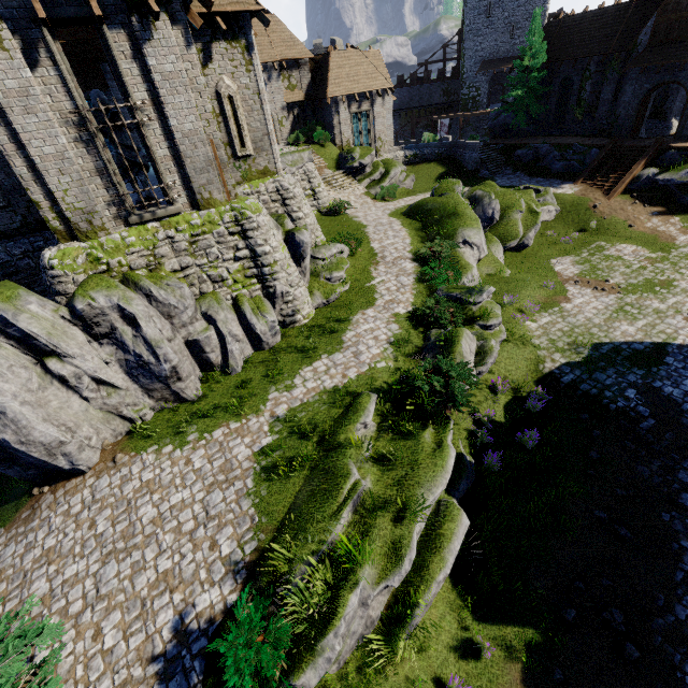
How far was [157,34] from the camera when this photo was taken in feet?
32.1

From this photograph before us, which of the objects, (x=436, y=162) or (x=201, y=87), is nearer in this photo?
(x=201, y=87)

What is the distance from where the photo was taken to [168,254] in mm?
12148

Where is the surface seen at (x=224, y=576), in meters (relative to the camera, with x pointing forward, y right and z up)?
(7.73, -2.69, -5.23)

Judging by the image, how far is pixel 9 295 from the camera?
9836 mm

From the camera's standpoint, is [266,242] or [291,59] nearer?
[266,242]

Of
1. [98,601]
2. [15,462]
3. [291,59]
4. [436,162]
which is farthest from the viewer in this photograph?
[436,162]

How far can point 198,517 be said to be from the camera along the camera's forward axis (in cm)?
884

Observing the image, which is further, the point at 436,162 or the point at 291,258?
the point at 436,162

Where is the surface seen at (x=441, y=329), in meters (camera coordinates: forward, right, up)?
(14.49, 4.10, 0.61)

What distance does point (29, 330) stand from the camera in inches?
383

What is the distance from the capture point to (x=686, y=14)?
75.9ft

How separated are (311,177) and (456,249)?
11910mm

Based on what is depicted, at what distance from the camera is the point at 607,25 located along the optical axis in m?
29.2

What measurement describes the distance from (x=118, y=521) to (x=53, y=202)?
31.1 feet

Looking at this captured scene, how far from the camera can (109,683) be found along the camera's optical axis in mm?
6934

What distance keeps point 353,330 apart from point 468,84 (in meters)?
53.1

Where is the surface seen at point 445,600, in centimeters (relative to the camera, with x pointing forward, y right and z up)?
(841, 248, -627)

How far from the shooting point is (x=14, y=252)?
40.2 feet

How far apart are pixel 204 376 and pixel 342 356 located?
5225 mm

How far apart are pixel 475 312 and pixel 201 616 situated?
13.4m

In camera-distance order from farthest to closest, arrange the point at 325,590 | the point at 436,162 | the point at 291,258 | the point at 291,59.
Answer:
the point at 436,162, the point at 291,59, the point at 291,258, the point at 325,590

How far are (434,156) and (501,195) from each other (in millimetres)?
14902
